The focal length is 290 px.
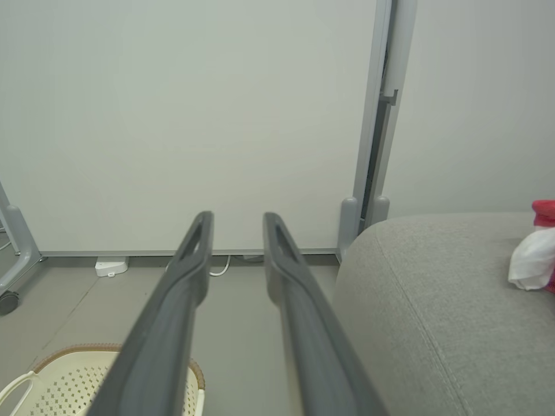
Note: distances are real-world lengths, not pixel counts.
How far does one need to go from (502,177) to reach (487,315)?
0.622 metres

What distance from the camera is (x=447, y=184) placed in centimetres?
76.1

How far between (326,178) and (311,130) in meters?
0.132

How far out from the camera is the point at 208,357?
0.613 metres

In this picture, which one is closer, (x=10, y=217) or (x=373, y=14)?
(x=373, y=14)

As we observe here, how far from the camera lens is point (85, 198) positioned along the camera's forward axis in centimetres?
72.1

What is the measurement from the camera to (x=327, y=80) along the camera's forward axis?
62.5cm

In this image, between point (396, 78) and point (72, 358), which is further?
point (396, 78)

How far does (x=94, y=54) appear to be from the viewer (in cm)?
56.1

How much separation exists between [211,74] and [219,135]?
134 mm

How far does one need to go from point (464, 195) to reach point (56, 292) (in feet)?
3.830

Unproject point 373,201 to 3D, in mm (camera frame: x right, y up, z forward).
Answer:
(247, 16, 773)

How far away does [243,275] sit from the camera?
84.7 cm

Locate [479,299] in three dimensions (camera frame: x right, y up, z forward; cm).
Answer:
(19.9, -9.1, 30.0)

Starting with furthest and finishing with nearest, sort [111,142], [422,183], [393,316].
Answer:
[422,183] → [111,142] → [393,316]

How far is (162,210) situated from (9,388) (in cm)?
48.2

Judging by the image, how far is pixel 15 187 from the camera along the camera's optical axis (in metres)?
0.692

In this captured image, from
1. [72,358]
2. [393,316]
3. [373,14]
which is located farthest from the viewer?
[373,14]

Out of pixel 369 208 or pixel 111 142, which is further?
pixel 369 208

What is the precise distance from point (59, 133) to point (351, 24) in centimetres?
71.6

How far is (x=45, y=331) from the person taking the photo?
0.639 meters

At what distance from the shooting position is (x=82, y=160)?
26.35 inches

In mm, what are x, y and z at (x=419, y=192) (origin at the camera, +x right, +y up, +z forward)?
(359, 41, 768)
